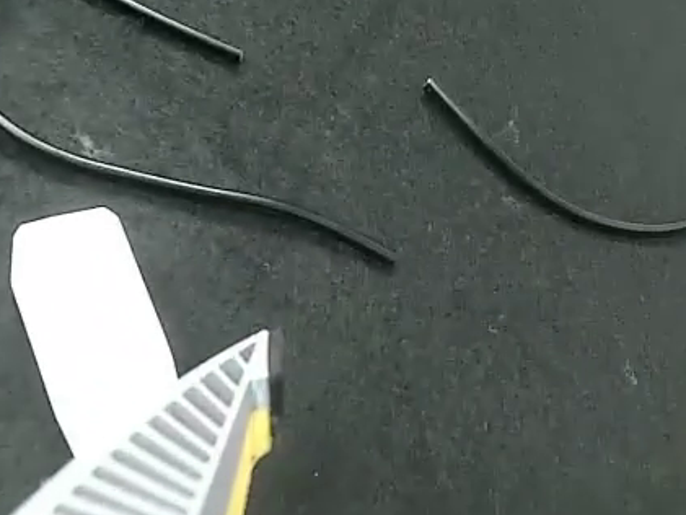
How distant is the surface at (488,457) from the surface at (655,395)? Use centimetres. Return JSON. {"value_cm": 6.6}
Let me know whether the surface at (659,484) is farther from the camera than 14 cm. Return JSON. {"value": true}
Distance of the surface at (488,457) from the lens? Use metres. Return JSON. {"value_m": 0.196}
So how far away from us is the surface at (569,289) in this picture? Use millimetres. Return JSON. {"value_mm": 232}
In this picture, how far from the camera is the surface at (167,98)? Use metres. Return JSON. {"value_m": 0.200}
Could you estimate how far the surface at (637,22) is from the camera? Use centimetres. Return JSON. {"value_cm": 30.6}
